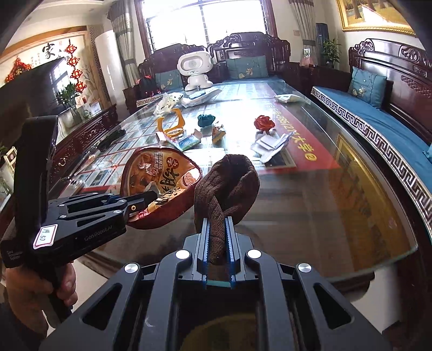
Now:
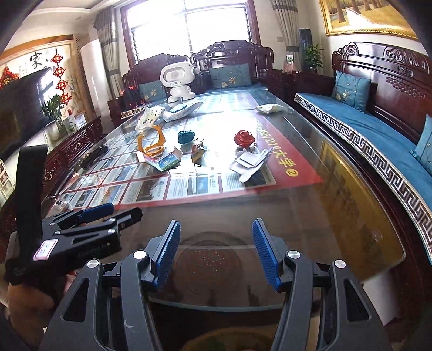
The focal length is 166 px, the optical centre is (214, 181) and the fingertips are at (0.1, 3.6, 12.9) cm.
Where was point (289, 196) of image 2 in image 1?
[307, 179]
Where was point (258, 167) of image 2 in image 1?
[278, 149]
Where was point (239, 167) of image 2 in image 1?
[260, 148]
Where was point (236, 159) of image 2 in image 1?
[256, 141]
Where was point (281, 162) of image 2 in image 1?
[300, 146]
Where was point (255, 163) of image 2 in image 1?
[275, 146]
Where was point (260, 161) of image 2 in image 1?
[280, 144]
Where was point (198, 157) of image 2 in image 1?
[219, 138]
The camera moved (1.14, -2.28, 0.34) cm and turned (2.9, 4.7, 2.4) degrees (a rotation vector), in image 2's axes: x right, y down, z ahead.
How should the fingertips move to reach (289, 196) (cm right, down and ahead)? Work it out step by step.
Match in image 1: (307, 179)
Lens distortion: too large to triangulate
Estimated depth ≈ 25.4 cm
Right of the camera ≈ 12.3 cm
Down from the camera ≈ 2.6 cm
From the fingertips = (right, down, depth) - fingertips = (12.3, 2.6, 25.4) - (0.1, 3.6, 12.9) = (12.2, -1.0, 12.5) cm
If I closed now, would that point be between the fingertips? no
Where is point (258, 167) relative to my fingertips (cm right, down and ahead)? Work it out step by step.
Match in image 1: (278, 149)
Lens distortion: too large to triangulate
Estimated depth ≈ 28.3 cm
Right of the camera ≈ 7.7 cm
Down from the camera ≈ -2.4 cm
From the fingertips = (right, down, depth) - fingertips = (7.7, -2.4, 28.3) - (0.1, 3.6, 12.9) = (7.6, -6.0, 15.4) cm
If I closed now, would that point be between the fingertips? no
